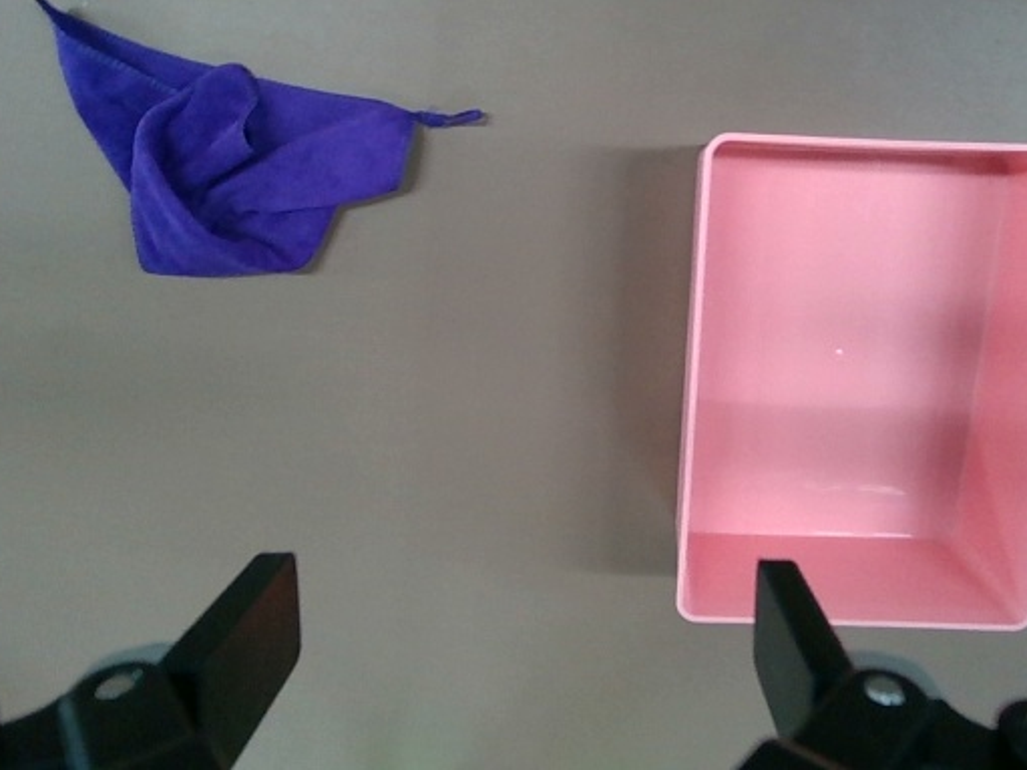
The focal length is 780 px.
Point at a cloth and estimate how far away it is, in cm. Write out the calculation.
Position in the image: (230, 167)
Endpoints: (203, 277), (255, 76)
Size in pixels = √((255 − 203)² + (277 − 76)²) = 208 px
Real size ≈ 14.6 cm
Depth = focal length × real size / size in pixels = 780 × 14.6 / 208 = 54.8 cm
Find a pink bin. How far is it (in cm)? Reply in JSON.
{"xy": [883, 378], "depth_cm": 58.3}
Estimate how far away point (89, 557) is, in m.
0.627
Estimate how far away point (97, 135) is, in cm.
54.5
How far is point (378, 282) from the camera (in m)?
0.576
